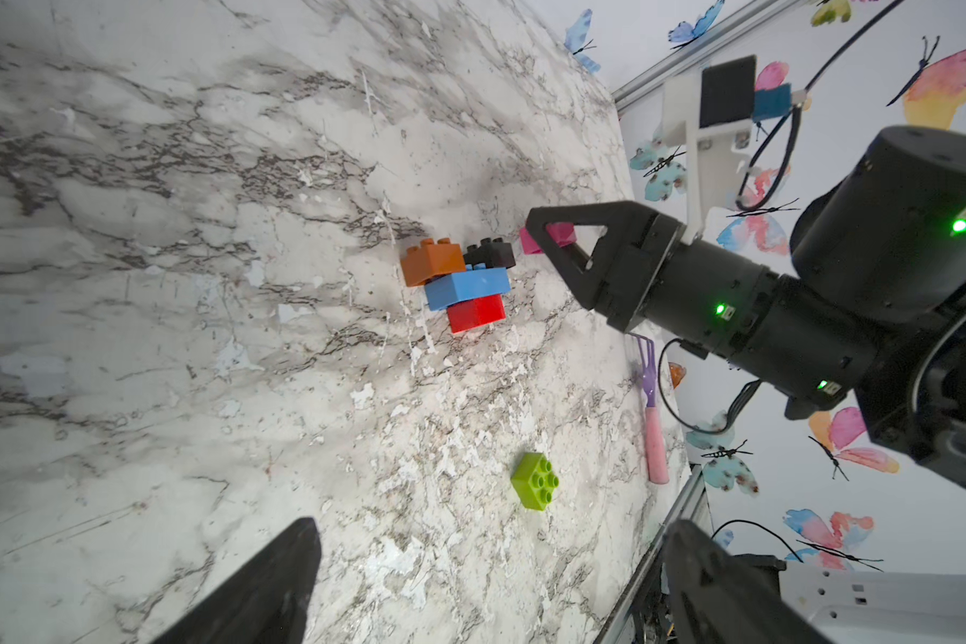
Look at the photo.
how far is the hand from the orange brick @ 433,260 at the finger tips
(Unit: m)
0.176 metres.
